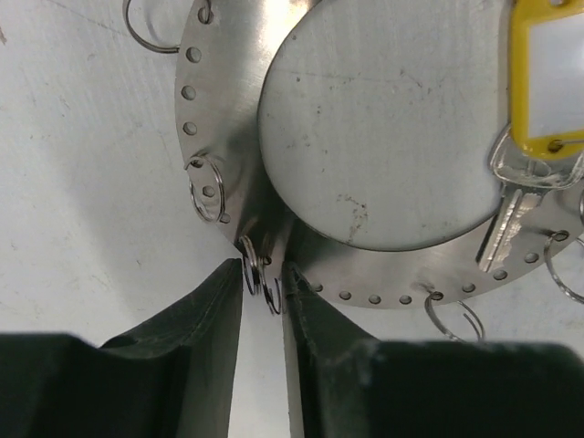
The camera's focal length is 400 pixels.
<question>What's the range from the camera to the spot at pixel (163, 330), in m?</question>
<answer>0.079</answer>
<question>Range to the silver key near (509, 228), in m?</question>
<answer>0.133</answer>
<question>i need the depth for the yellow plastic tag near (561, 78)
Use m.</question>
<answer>0.108</answer>
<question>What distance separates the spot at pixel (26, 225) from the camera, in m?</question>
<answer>0.157</answer>
